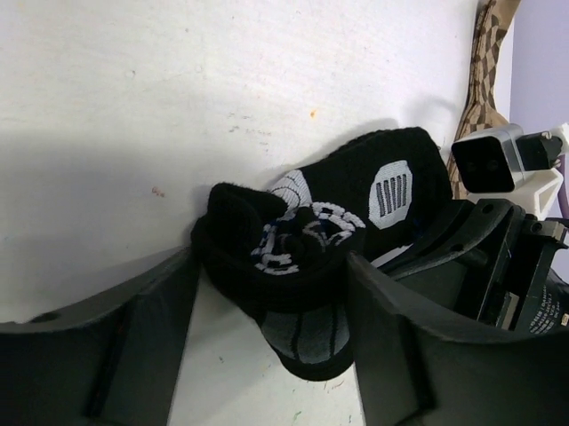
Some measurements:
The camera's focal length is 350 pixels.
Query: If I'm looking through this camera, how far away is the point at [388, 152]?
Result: About 23.3 cm.
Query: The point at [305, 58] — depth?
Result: About 19.8 cm.
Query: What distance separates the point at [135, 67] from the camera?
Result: About 13.1 cm.
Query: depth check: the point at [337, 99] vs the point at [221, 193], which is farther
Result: The point at [337, 99].
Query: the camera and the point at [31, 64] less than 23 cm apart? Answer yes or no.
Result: Yes.
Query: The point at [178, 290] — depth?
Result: About 11.9 cm.
